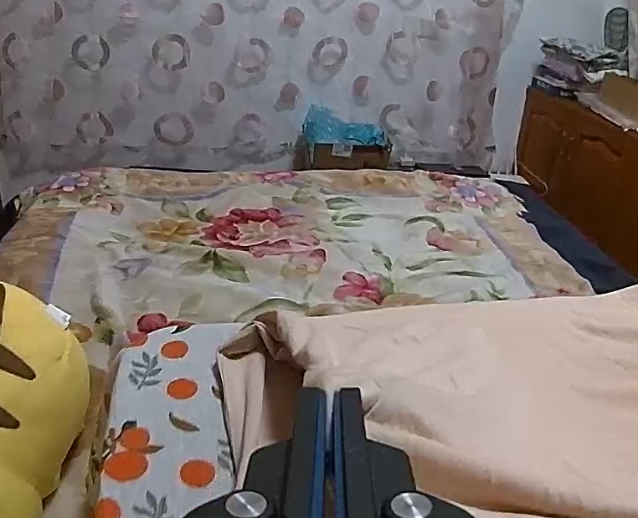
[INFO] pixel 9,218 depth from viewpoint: 109.1 centimetres
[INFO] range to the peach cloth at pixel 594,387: 23.1 centimetres
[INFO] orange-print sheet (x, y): 176,428
